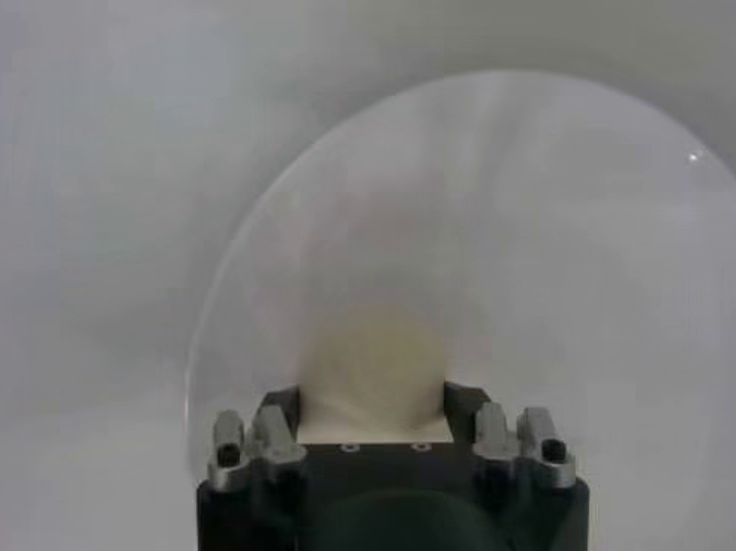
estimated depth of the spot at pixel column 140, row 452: 9.0 inches
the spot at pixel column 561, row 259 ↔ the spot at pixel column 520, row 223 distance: 1.2 inches
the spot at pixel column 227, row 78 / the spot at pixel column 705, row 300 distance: 10.7 inches
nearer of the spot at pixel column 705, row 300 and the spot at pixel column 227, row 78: the spot at pixel column 227, row 78
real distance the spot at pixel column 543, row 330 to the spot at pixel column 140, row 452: 8.3 inches
